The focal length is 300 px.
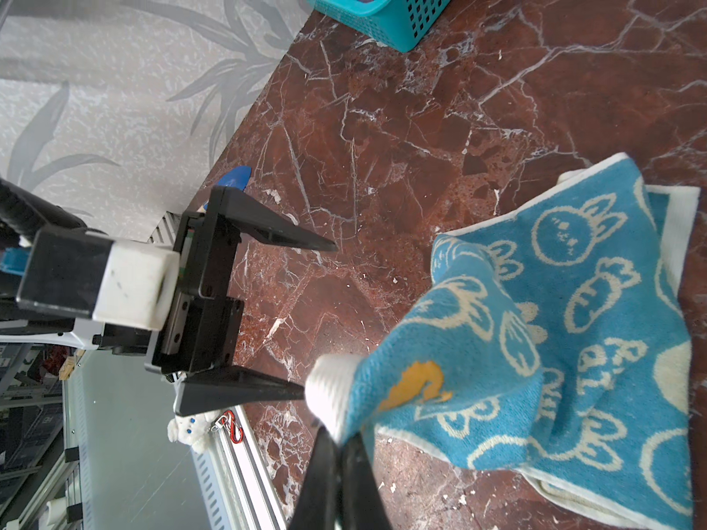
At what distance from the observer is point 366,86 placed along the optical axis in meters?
0.454

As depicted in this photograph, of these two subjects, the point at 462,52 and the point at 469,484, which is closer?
the point at 469,484

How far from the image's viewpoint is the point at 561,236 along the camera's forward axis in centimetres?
27.4

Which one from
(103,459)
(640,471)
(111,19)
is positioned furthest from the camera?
(103,459)

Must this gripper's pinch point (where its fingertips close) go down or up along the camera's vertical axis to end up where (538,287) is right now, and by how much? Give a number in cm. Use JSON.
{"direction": "up", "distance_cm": 3.2}

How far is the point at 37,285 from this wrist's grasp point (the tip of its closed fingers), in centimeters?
11.9

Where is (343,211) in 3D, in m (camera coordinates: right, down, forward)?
(-0.016, -0.071, 0.423)

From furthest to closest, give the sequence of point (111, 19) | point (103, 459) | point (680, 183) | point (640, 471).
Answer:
1. point (103, 459)
2. point (111, 19)
3. point (680, 183)
4. point (640, 471)

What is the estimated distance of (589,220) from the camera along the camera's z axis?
0.869 ft

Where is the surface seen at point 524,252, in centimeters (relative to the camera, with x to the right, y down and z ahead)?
(15.6, -1.1, 28.6)

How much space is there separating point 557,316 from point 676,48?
241mm

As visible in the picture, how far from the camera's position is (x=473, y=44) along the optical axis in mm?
377

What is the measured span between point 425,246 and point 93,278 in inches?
11.96

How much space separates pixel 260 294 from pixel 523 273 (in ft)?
1.184

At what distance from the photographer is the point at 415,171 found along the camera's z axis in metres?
0.379

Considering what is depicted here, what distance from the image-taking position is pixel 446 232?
0.333 metres

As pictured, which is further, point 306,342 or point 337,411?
point 306,342

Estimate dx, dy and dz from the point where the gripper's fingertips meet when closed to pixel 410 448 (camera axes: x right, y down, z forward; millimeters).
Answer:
(65, 125, 215)

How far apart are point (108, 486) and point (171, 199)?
1.907 ft

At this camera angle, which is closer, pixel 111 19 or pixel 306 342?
pixel 306 342

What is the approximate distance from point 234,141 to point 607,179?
0.603 metres

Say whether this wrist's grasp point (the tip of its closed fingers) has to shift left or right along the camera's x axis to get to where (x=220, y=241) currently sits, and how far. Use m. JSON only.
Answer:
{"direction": "left", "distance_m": 0.083}

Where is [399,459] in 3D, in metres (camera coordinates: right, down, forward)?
(0.046, 0.189, 0.312)

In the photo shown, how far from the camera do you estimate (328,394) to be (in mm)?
84

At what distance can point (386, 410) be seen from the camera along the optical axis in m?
0.090

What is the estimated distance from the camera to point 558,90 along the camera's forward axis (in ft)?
1.039

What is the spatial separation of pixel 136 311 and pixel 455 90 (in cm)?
40.0
